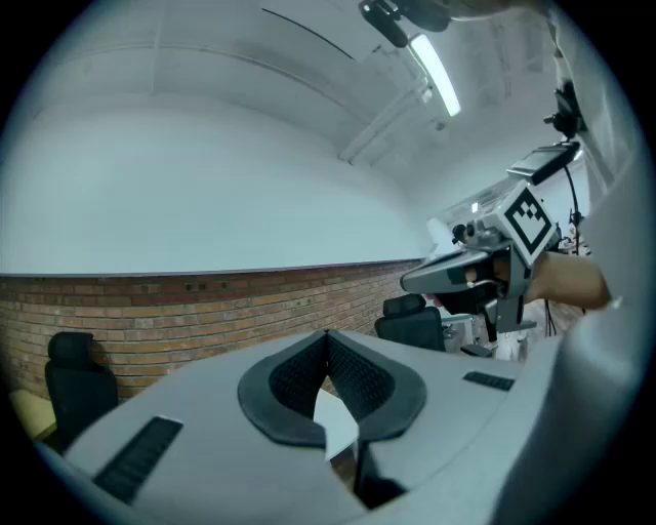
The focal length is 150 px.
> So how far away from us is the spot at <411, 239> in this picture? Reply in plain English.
The distance from the camera to the spot at <411, 239> is 2199 millimeters.
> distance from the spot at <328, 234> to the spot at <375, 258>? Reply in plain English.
In the real scene, the spot at <328, 234> and the spot at <375, 258> are separated by 562 millimeters, point to point.
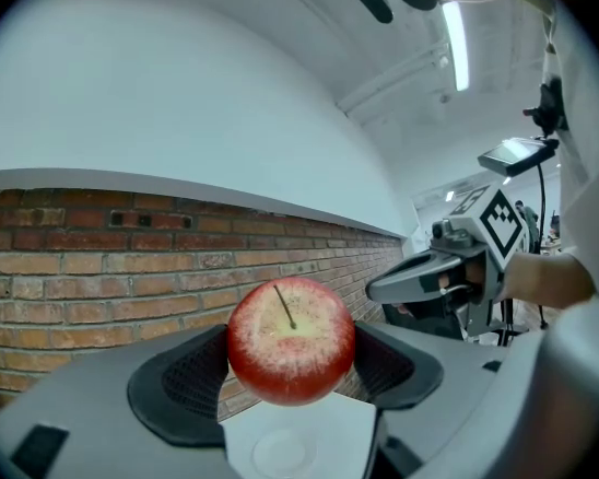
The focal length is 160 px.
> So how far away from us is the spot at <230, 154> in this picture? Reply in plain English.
The distance from the camera to the spot at <230, 154> is 411 millimeters.
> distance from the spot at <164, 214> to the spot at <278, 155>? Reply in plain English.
In the real scene, the spot at <164, 214> and the spot at <278, 155> are separated by 418 millimeters, point to point.
